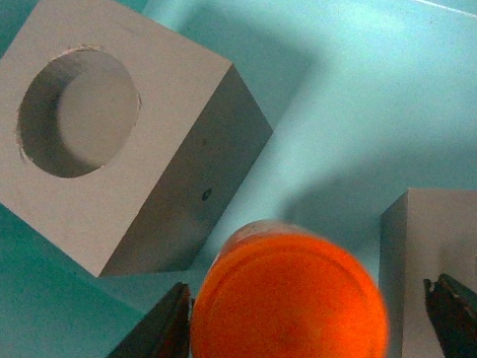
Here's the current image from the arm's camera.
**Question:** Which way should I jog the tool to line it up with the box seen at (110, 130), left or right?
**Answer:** left

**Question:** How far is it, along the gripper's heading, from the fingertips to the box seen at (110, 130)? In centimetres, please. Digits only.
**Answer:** 7.5

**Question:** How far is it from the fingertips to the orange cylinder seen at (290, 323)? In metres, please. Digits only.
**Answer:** 0.015

